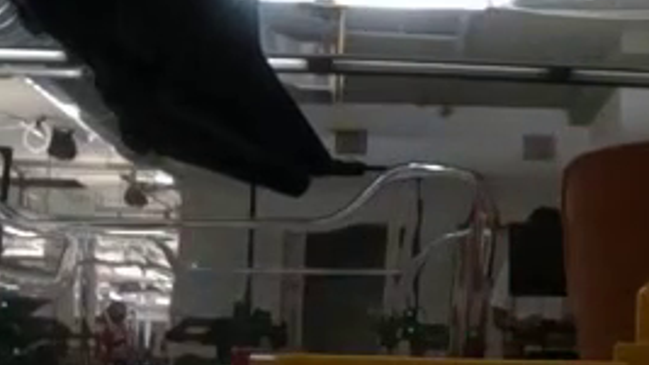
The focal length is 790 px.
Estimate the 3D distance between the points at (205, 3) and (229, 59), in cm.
2.9
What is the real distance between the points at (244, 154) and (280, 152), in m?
0.053
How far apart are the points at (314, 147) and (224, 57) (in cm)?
5.3
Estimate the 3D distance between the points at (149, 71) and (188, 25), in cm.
5.4
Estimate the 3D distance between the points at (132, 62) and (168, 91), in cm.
1.8
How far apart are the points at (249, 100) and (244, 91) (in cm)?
0.5
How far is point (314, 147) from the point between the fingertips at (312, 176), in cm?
2.7
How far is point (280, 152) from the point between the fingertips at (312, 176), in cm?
3.5
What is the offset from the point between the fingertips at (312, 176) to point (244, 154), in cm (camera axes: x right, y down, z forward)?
-3.5, -1.2, 1.4
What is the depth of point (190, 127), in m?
0.385
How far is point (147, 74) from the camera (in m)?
0.351
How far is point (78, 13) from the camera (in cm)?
32.8
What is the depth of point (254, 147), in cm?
34.0
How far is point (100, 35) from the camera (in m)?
0.328
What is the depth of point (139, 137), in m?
0.406
